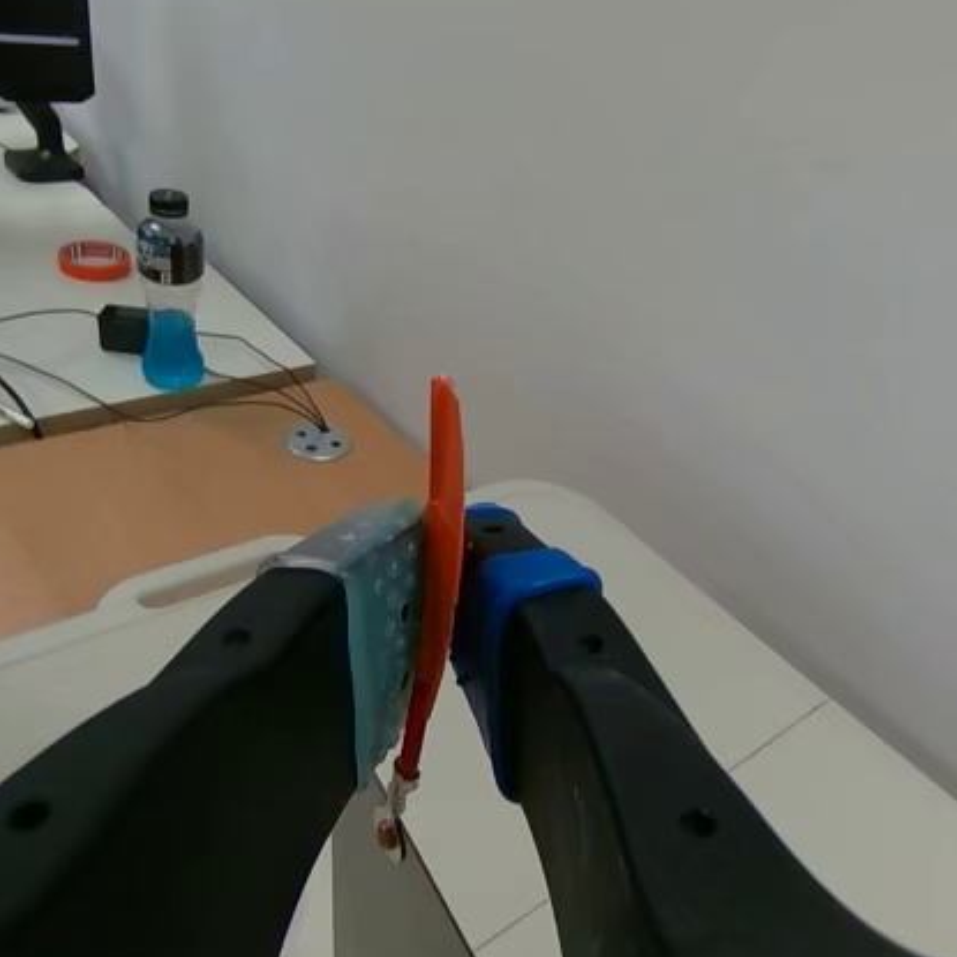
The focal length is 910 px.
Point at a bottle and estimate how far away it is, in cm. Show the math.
Location: (169, 240)
Opposite edges: (170, 190), (170, 390)
Apparent size = 390 - 190 = 200 px
True size: about 23.0 cm
Depth = focal length * true size / apparent size = 910 * 23.0 / 200 = 104.7 cm
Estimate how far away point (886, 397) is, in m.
0.642
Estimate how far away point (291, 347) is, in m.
1.197
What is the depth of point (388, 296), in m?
1.041
